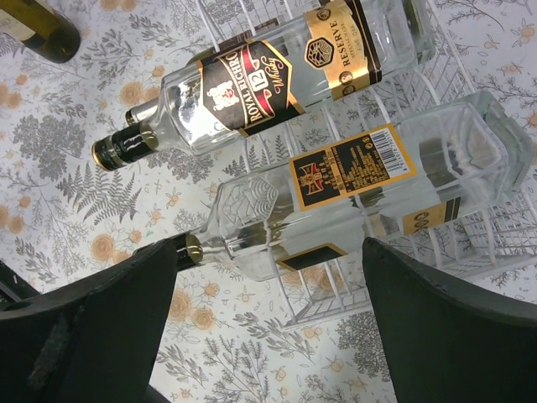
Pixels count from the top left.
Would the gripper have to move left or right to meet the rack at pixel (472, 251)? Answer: Right.
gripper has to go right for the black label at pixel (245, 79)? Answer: No.
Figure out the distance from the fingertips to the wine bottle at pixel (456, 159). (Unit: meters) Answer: 0.127 meters.
